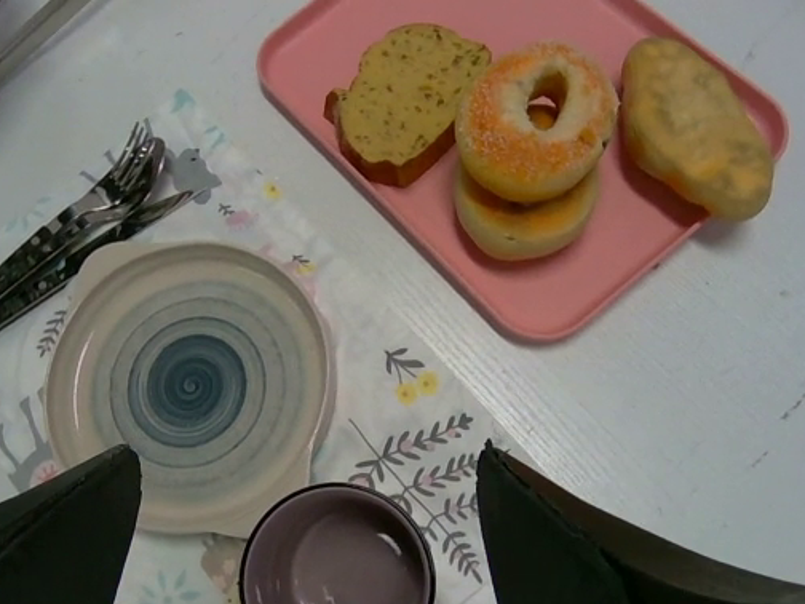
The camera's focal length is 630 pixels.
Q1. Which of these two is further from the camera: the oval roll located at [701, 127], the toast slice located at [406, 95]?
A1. toast slice

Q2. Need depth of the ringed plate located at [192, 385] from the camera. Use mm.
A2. 397

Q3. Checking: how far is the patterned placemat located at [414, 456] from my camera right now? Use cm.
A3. 37.2

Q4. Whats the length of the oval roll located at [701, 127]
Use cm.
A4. 11.6

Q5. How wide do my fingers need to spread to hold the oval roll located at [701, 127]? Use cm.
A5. 6.6

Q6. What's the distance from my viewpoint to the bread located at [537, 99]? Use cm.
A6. 36.7

